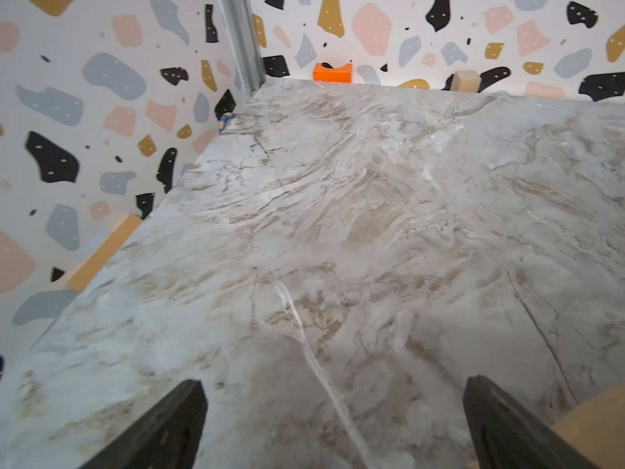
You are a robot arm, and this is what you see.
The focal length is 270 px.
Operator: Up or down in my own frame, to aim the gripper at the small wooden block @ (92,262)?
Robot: down
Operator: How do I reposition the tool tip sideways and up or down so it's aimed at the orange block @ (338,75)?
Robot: 5 mm to the right, 114 mm up
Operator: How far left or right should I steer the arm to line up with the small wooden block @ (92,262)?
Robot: 234 mm to the left
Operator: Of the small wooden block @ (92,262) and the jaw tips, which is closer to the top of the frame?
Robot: the small wooden block @ (92,262)
